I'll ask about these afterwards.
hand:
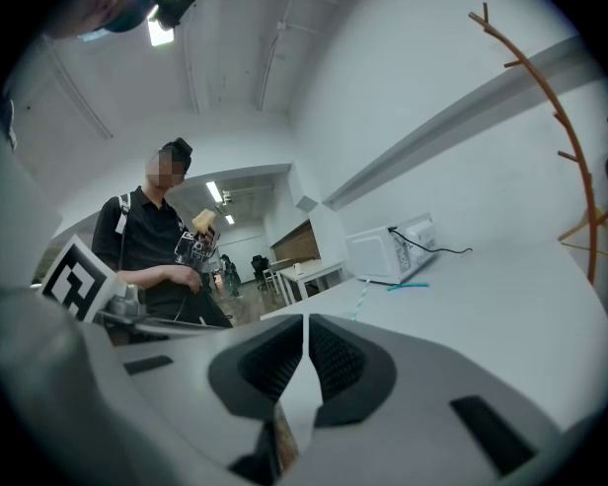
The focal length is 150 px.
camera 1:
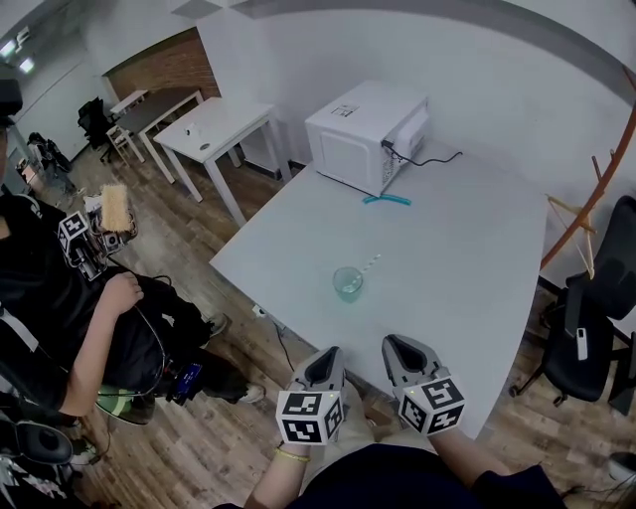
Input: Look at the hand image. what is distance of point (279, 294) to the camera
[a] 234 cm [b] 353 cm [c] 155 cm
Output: b
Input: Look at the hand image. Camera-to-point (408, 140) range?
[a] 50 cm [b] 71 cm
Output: b
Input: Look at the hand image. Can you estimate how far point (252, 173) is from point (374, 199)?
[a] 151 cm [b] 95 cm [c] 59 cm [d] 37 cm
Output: a
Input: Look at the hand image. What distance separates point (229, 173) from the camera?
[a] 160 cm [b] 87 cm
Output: a
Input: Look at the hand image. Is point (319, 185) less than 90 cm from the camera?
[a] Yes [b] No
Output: b
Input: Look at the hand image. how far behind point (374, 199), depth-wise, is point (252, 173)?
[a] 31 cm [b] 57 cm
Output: b
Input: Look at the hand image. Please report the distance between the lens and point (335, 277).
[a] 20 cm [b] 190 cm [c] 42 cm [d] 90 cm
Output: b
